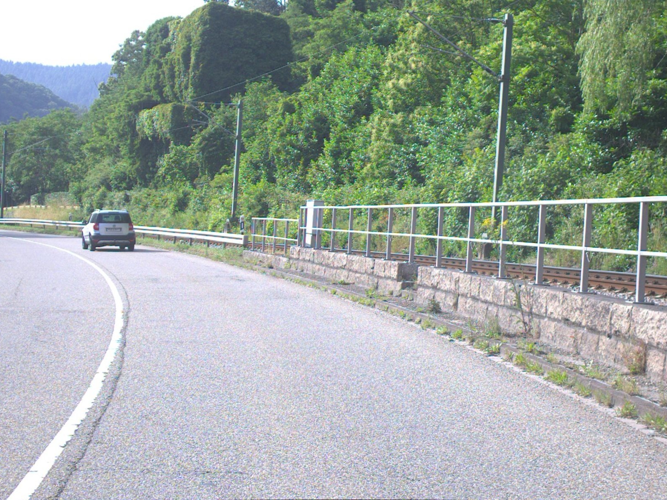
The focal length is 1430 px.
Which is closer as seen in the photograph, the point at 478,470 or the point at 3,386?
the point at 478,470

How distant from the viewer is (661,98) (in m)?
41.0

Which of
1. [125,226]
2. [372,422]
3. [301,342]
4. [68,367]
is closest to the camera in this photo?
[372,422]

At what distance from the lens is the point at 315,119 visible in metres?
76.7

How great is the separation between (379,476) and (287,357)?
7.07 meters

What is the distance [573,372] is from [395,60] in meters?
59.9

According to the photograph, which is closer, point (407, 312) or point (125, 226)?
point (407, 312)

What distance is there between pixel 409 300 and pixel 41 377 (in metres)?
11.3

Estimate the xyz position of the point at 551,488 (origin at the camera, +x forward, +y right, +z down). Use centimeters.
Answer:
(824, 126, 137)

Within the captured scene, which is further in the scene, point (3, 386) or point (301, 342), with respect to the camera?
point (301, 342)

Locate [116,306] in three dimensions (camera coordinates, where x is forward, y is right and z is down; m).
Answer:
(23.76, -3.60, 0.93)

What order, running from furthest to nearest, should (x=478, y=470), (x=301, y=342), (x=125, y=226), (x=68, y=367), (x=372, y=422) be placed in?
(x=125, y=226) > (x=301, y=342) > (x=68, y=367) > (x=372, y=422) > (x=478, y=470)

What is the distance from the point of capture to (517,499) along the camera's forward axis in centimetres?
789

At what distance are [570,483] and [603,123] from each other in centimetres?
3534

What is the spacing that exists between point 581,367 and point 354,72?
205ft

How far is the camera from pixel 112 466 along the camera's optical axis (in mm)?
8884

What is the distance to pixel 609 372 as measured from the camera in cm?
1284

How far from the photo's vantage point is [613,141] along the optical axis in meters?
42.8

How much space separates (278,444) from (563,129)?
4243 cm

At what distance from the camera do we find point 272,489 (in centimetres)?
813

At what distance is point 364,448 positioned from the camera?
31.7 feet

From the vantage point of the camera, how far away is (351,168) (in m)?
70.7

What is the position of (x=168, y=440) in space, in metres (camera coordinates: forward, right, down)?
(10.03, -1.16, 1.33)
